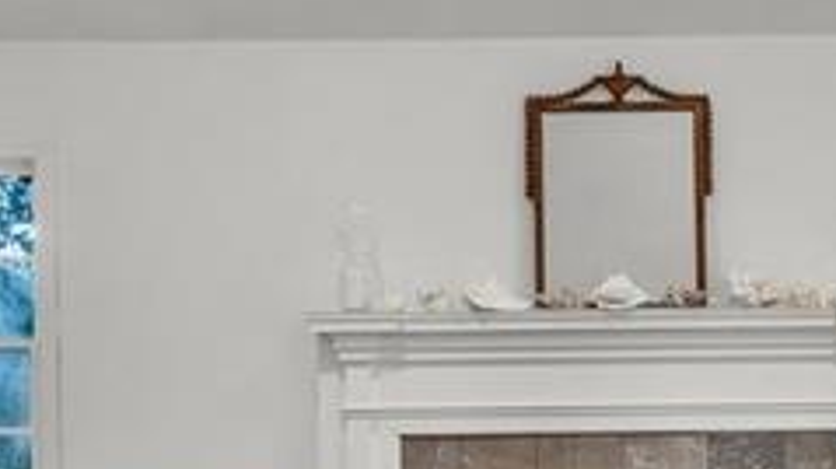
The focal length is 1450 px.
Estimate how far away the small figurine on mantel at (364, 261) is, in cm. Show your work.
Opposite edges: (361, 207), (361, 314)
True size: about 37.0 cm
Size in pixels = 314 - 207 = 107 px
Depth = focal length * true size / size in pixels = 1450 * 37.0 / 107 = 501.4 cm
